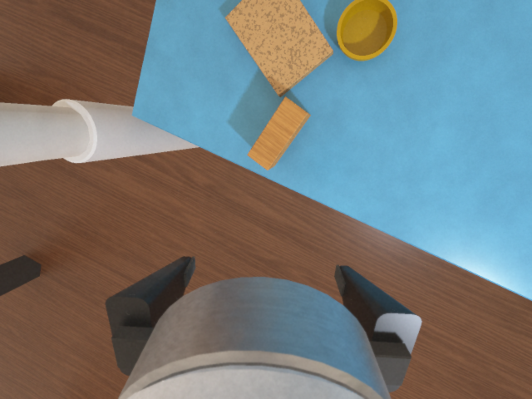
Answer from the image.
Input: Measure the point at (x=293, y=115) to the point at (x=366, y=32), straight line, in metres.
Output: ~0.117 m
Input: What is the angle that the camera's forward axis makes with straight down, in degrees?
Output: ~20°
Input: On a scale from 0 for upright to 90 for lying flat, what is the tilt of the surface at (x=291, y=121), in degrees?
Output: ~90°
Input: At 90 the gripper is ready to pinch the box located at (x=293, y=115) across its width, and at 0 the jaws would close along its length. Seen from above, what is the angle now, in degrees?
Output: ~58°
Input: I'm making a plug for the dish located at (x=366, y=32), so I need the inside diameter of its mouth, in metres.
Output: ~0.050 m
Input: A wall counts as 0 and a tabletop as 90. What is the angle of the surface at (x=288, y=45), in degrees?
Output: ~90°
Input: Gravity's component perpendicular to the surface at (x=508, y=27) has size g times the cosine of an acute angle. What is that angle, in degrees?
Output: ~0°
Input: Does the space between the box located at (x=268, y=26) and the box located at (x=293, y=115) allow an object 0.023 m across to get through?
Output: no
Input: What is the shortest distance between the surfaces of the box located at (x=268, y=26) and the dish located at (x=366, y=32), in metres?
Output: ~0.007 m
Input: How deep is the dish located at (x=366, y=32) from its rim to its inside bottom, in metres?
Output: ~0.016 m
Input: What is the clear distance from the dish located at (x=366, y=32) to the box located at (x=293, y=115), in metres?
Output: ~0.069 m
